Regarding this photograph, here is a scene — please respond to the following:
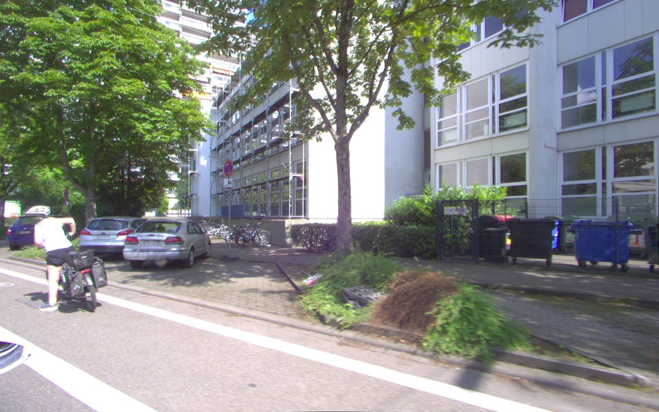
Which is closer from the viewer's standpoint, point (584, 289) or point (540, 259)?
point (584, 289)

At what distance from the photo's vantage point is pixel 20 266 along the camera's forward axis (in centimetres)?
1008

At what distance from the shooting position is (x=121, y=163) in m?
20.6

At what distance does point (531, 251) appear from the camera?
9.52 m

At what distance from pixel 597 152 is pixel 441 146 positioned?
689cm

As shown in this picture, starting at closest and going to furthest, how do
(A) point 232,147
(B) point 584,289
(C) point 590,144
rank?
1. (B) point 584,289
2. (C) point 590,144
3. (A) point 232,147

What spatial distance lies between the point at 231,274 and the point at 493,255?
25.5 feet

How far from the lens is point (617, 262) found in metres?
8.60

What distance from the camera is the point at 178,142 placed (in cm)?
1709

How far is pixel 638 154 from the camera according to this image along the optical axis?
15762 millimetres

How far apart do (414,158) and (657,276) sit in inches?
523

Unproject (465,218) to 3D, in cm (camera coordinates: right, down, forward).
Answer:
(515, 23, 1282)

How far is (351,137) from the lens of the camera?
794 cm

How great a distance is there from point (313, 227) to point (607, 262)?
9288mm

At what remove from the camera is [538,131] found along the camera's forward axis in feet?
46.4

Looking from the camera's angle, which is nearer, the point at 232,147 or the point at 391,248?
the point at 391,248

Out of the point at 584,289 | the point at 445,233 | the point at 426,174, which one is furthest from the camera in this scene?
the point at 426,174

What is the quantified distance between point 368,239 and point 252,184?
11.3 metres

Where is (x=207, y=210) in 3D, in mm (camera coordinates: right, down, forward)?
(-11535, -124, 31777)

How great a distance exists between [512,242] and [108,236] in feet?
42.0

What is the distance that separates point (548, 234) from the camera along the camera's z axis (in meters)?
9.41

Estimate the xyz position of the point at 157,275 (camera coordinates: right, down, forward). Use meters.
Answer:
(-4.45, 1.58, 8.68)

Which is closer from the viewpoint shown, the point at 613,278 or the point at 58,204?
the point at 613,278
